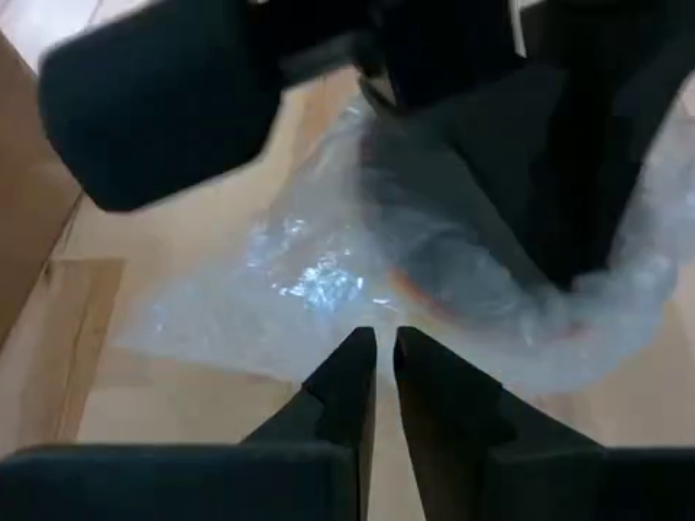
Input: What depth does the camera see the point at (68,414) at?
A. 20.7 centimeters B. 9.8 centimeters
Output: A.
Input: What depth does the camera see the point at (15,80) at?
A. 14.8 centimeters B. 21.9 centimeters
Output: B.
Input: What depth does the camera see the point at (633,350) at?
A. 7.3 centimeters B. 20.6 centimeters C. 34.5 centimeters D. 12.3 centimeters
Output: B.
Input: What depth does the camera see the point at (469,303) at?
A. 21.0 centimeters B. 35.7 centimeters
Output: A.
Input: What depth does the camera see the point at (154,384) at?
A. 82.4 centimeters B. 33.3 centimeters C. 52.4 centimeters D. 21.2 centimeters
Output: D.
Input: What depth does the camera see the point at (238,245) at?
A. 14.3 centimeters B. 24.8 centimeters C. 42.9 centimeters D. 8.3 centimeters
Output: B.
